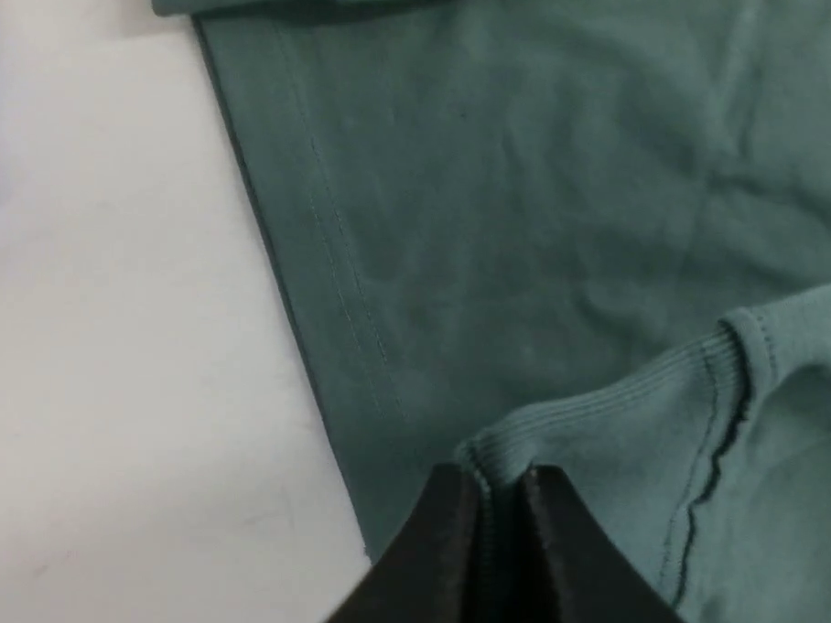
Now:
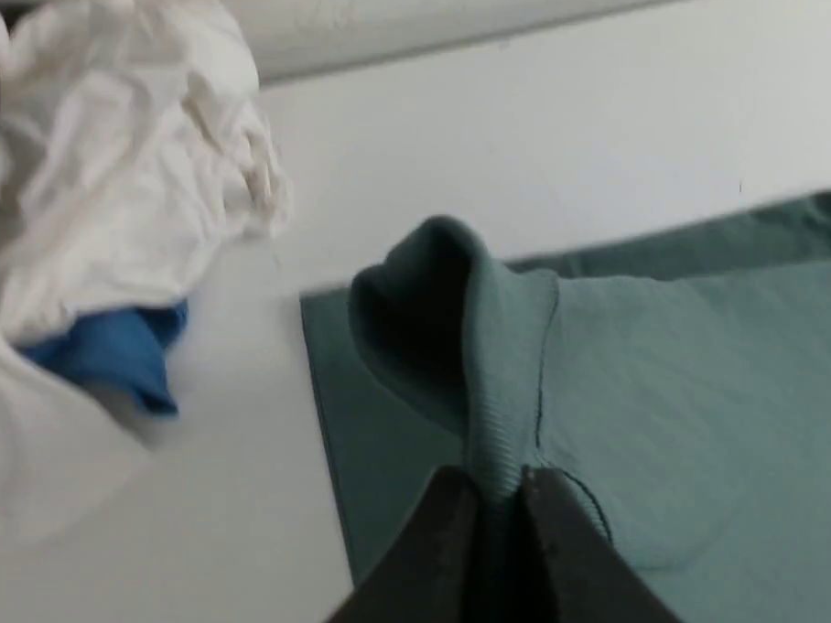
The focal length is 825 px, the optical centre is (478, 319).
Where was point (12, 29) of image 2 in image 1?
out of view
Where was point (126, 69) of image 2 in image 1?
out of view
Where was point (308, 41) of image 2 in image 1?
out of view
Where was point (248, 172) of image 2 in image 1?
out of view
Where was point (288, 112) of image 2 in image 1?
out of view
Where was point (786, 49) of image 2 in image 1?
out of view
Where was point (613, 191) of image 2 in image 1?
out of view
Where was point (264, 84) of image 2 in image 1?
out of view
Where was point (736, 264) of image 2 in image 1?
out of view
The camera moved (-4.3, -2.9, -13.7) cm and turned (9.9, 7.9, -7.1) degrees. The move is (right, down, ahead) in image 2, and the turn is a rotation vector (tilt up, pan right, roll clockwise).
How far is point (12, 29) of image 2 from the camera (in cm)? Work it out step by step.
Match in image 1: out of view, so can't triangulate
Estimated depth: about 32.8 cm
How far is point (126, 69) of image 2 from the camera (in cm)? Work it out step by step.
Match in image 1: out of view, so can't triangulate
Estimated depth: about 32.6 cm
